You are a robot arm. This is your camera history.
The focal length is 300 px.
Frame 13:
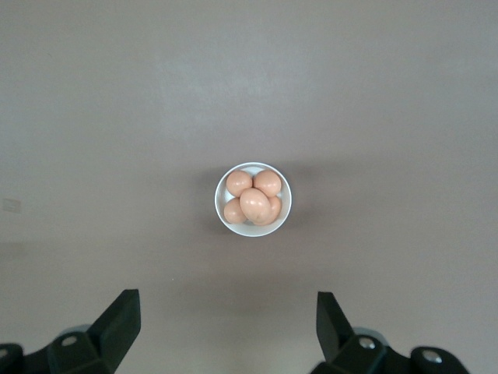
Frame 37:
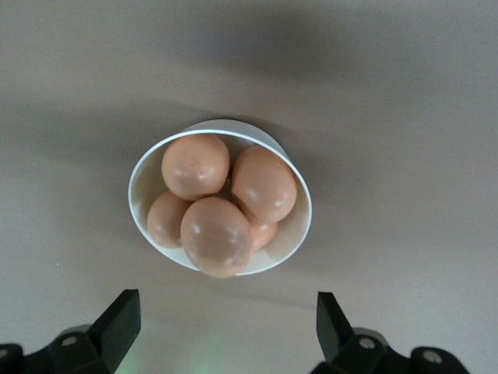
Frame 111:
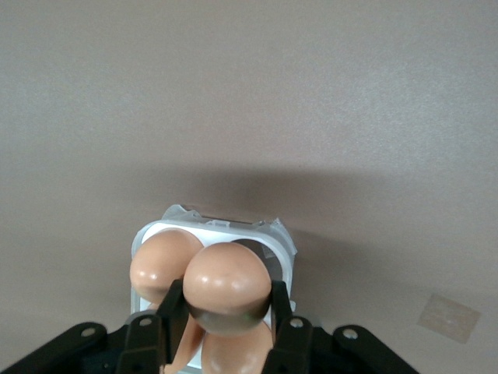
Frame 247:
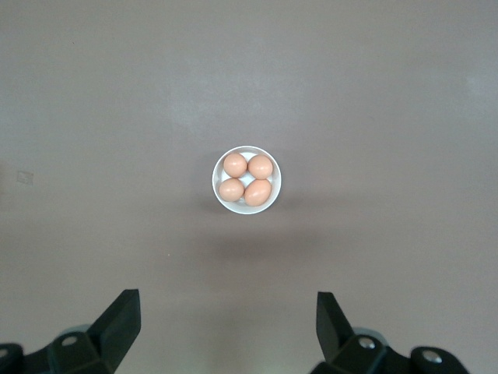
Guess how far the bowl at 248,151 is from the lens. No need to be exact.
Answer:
54 centimetres
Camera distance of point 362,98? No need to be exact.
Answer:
55 centimetres
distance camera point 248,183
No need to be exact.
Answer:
55 centimetres
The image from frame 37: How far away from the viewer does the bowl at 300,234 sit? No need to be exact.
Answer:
21 centimetres
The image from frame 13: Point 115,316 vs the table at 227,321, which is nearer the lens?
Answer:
Point 115,316
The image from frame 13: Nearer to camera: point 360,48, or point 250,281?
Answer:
Point 360,48
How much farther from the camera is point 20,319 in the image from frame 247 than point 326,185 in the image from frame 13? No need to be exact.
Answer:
9 centimetres
